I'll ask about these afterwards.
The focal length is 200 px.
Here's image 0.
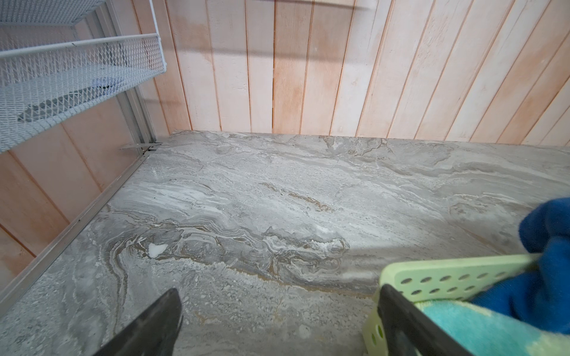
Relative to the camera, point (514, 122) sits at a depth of 47.4 cm.
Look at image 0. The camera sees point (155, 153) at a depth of 38.3 cm.
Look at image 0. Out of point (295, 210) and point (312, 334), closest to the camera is point (312, 334).
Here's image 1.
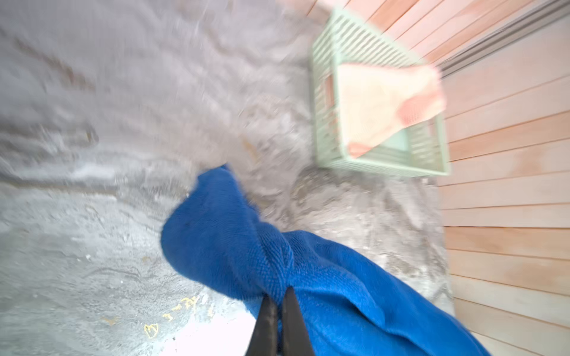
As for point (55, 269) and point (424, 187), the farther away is point (424, 187).
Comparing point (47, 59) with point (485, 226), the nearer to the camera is point (47, 59).
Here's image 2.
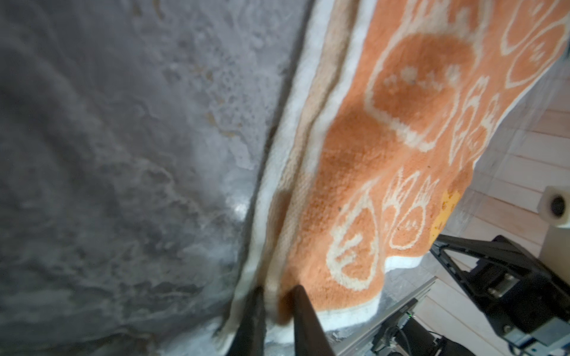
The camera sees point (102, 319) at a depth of 5.8 cm.
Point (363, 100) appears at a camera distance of 7.6 cm.
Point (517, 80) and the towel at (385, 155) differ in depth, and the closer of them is the towel at (385, 155).
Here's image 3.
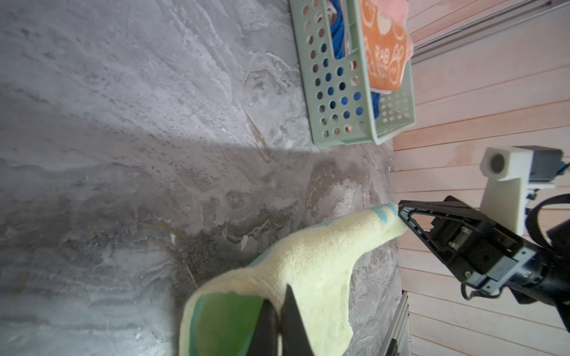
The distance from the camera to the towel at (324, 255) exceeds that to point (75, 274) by 4.1 cm.
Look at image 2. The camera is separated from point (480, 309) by 21.0 cm.
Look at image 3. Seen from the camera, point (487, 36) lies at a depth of 52.4 cm.
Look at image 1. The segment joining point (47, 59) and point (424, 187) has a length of 75.0 cm.
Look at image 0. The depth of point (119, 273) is 20.8 cm.
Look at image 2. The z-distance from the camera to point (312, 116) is 6.9 cm.
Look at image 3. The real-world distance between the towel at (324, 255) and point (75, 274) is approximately 14.1 cm.
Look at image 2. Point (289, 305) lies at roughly 9.1 cm from the camera.
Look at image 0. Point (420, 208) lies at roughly 30.0 cm from the camera.
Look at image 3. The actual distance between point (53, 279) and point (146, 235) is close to 4.1 cm.
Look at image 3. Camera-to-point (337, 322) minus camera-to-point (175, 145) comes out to 12.5 cm.
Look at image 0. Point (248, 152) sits 40.0 cm from the camera.
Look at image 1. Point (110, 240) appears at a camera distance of 22.0 cm.
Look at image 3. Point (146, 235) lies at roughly 12.5 cm from the camera.
